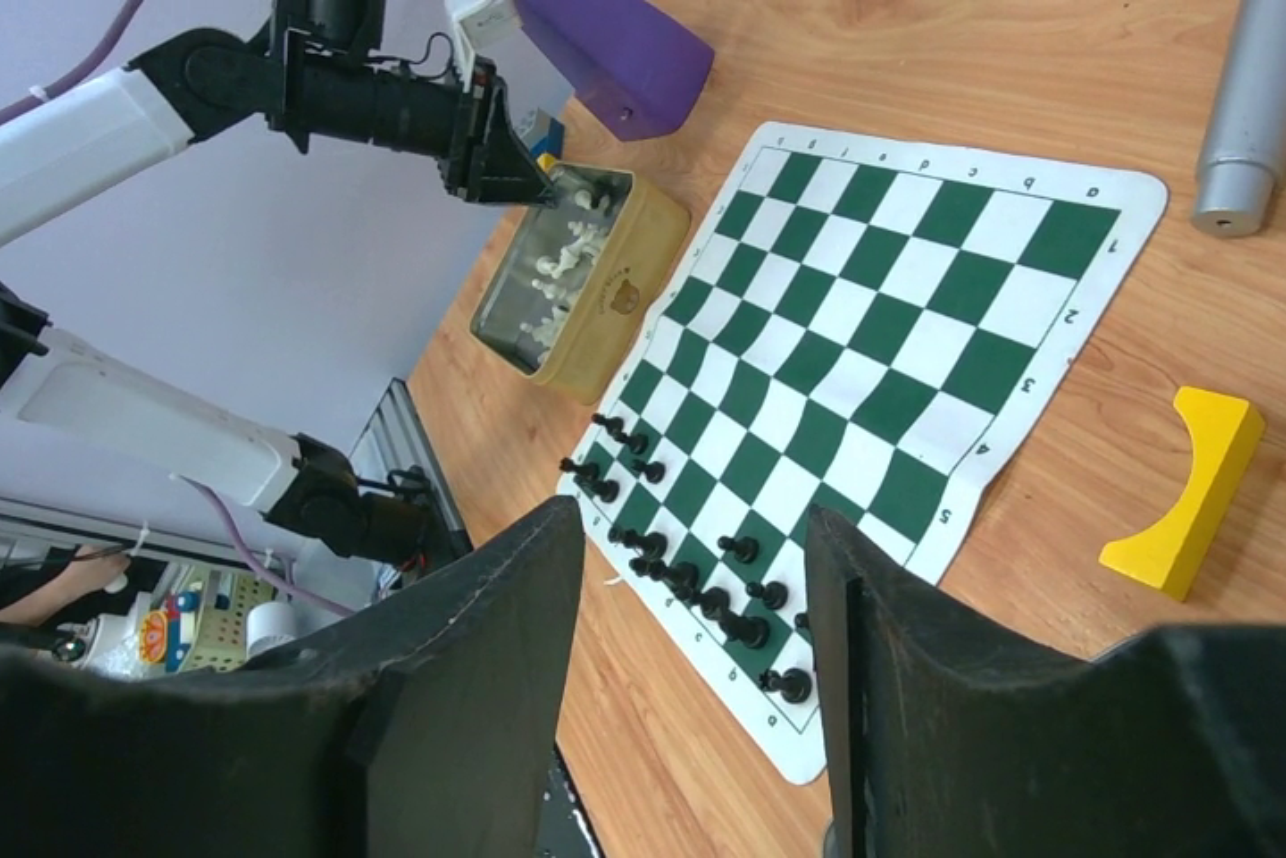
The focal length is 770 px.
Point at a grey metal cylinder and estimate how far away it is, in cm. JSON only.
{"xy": [1251, 138], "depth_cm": 30.1}
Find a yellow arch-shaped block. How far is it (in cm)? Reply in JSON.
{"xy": [1161, 553], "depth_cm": 27.3}
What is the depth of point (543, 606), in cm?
11.5
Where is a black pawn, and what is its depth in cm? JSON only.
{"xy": [763, 590], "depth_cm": 41.6}
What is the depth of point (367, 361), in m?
0.961
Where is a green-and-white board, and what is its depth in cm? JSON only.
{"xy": [877, 308], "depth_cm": 44.4}
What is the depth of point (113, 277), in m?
0.794
